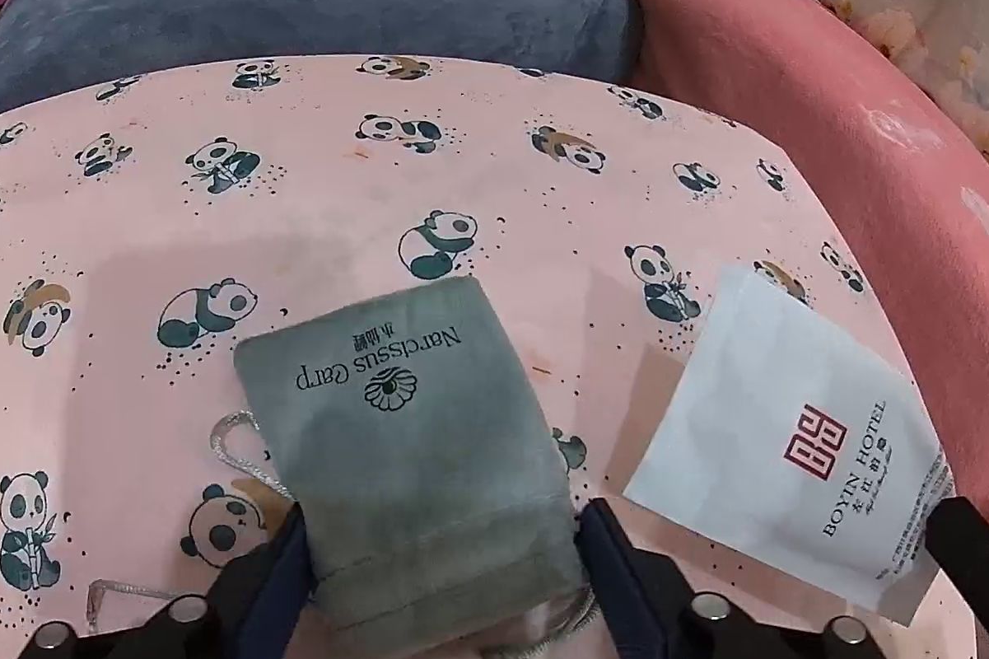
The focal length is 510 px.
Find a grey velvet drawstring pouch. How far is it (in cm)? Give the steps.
Location: (411, 458)
Edge pixels: (302, 506), (545, 423)
Size in the image = √((545 − 302)² + (506 − 423)²) = 257 px
True size ≈ 6.3 cm
Distance = focal length × true size ÷ size in the image = 510 × 6.3 ÷ 257 = 12.5 cm
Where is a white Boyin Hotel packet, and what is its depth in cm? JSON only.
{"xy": [783, 449], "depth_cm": 10.3}
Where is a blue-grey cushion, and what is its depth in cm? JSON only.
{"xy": [297, 5], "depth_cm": 31.5}
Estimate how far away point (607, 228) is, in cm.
18.7
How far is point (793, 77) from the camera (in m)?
0.311
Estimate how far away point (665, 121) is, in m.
0.246
